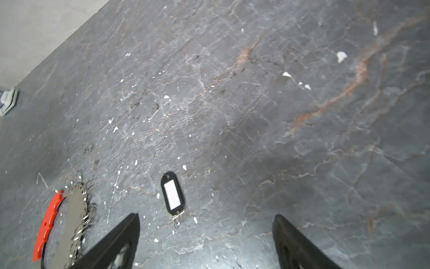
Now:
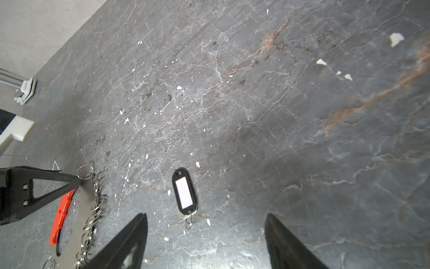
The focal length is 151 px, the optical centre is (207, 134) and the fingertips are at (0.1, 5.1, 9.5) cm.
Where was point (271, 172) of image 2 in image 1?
[249, 170]
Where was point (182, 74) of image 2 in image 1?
[168, 84]
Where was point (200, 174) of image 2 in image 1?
[187, 176]
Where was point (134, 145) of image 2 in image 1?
[123, 153]
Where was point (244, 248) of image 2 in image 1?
[228, 241]
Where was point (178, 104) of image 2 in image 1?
[165, 112]
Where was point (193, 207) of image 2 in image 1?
[181, 207]
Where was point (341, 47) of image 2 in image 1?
[301, 62]
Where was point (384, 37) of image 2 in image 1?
[333, 55]
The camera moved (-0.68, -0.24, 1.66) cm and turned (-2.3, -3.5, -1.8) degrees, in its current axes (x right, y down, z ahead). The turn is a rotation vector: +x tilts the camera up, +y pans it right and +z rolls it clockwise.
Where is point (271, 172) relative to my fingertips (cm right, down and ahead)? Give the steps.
Match in image 1: (249, 170)
Lens distortion: small
Without the rotation = (249, 170) rotated by (2.3, 3.5, 1.8) degrees = (258, 166)
Parallax in x = 258 - 271 = -13 px
Pixels from centre = 258 - 207 = 51 px
Depth = (focal length × move right - pixels from centre × move ahead) / parallax = (151 × (-0.68) - 51 × 1.66) / (-13) = (-102.68 - 84.66) / (-13) = -187.34 / (-13) = 14.4 cm
Right of the camera ≈ 6.2 cm
Down from the camera ≈ 3.4 cm
Offset = (right, down, depth) - fingertips = (6.2, 3.4, 14.4) - (0.1, 5.1, 9.5) = (6.1, -1.7, 4.9) cm
Would closing now pinch that exact spot? no
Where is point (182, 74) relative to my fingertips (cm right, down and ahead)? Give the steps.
Match in image 1: (168, 84)
Lens distortion: small
Without the rotation = (168, 84) rotated by (2.3, 3.5, 1.8) degrees = (179, 77)
Parallax in x = 179 - 182 = -3 px, too small to triangulate
Depth by eye ≈ 21.3 cm
Right of the camera ≈ -3.5 cm
Down from the camera ≈ -8.0 cm
Offset = (right, down, depth) - fingertips = (-3.5, -8.0, 21.3) - (0.1, 5.1, 9.5) = (-3.6, -13.1, 11.8) cm
Would closing now pinch that exact spot? no
